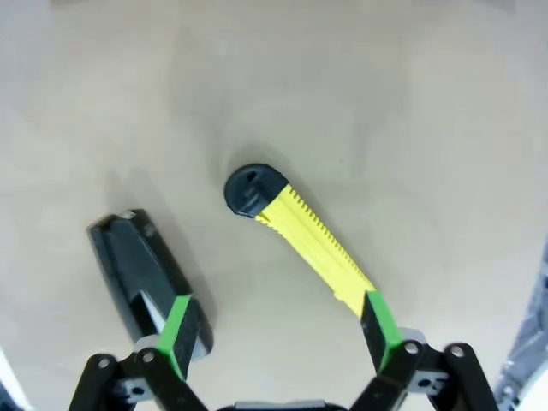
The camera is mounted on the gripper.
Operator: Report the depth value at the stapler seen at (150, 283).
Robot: 18.5 centimetres
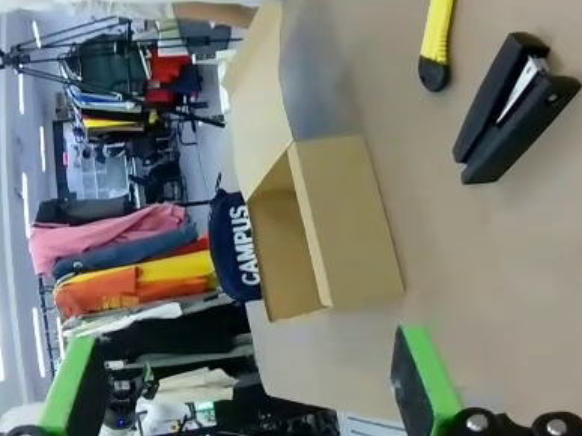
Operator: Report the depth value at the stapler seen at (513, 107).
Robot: 34.2 centimetres
